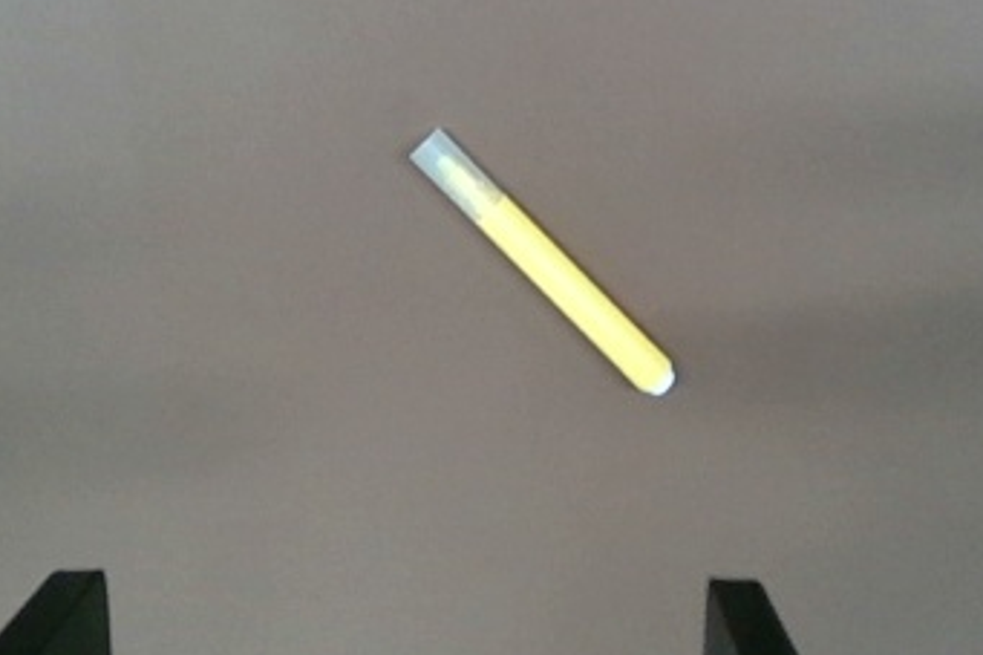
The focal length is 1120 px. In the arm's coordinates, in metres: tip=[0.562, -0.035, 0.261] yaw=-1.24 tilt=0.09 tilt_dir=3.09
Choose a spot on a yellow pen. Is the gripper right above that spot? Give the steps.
Yellow pen: pixel (543, 269)
Spot straight below the gripper: (479, 227)
Gap right in the picture: about 0.024 m
Gap up in the picture: about -0.016 m
Picture right, in the arm's axes = (cos(yaw), sin(yaw)) = (cos(-1.24), sin(-1.24)) = (0.325, -0.946)
Picture up, in the arm's axes = (-sin(yaw), cos(yaw)) = (0.946, 0.325)
Move = gap right * picture right + gap up * picture up = 0.024 * (0.325, -0.946) + (-0.016) * (0.946, 0.325) = (-0.007, -0.028) m
New position = tip + move = (0.562, -0.035) + (-0.007, -0.028) = (0.555, -0.063) m
Length of the move = sqrt((-0.007)^2 + (-0.028)^2) = 0.029 m
Lined up (within 0.02 m)? 0.029 >= 0.02, so no
